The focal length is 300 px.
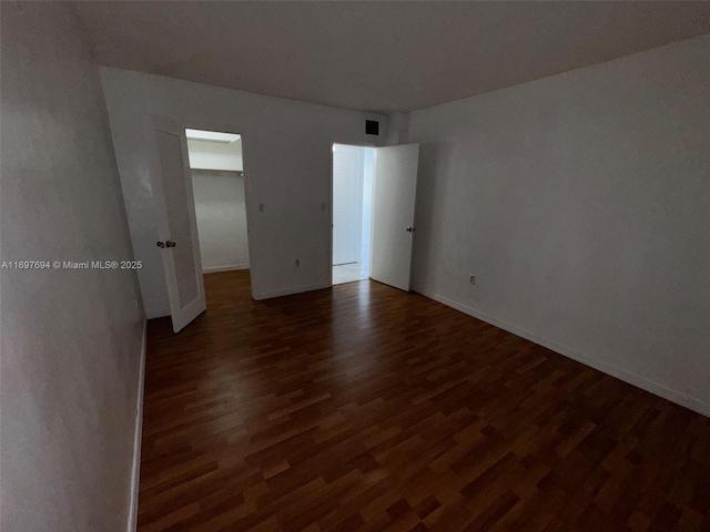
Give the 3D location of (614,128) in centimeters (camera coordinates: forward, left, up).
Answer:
(224, -194, 104)

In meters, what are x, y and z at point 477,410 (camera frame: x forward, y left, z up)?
(1.97, -0.81, -0.95)

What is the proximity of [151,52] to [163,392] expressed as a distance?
8.37 ft

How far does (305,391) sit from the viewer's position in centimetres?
210

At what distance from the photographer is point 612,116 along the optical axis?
7.35ft

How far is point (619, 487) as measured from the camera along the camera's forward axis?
1.49m

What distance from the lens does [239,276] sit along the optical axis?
4742 mm

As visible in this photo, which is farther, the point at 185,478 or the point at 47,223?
the point at 185,478

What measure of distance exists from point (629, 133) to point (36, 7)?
333 centimetres

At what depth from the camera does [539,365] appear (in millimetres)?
2520

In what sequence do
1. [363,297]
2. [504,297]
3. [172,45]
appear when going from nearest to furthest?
1. [172,45]
2. [504,297]
3. [363,297]

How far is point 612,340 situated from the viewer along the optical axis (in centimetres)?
240

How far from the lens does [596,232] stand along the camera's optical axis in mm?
2404

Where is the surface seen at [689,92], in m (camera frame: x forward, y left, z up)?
(1.92, -2.15, 1.12)

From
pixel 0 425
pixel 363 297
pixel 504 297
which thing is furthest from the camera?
pixel 363 297

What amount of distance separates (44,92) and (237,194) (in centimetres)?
407

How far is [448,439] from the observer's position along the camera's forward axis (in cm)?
174

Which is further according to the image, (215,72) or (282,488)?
(215,72)

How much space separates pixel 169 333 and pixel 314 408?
1.81 metres

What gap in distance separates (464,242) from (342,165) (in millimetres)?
2652

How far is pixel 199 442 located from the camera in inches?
65.6

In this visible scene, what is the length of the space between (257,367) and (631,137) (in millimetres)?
3283

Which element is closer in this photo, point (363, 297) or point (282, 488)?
point (282, 488)
